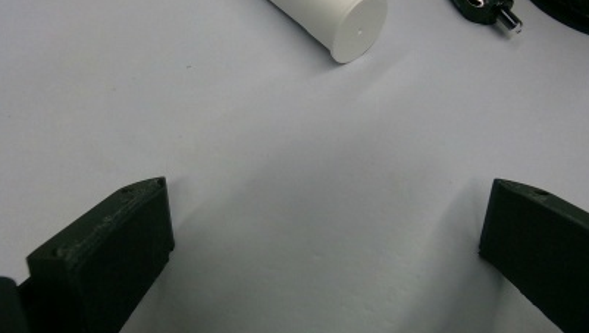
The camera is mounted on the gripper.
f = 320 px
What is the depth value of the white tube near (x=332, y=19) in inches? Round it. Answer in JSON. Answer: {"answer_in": 4}
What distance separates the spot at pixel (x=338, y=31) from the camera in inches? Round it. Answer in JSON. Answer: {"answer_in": 4}
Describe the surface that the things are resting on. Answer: They are resting on a plain, smooth, pale grey or white surface.
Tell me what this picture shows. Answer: Two dark gripper jaws reach in from the left and right over a pale surface, with a white cylindrical object at the top and some black items in the upper right corner.
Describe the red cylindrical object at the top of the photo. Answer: The cylindrical object at the top is white, not red.
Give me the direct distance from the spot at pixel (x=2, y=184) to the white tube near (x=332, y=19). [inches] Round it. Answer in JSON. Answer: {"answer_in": 5}
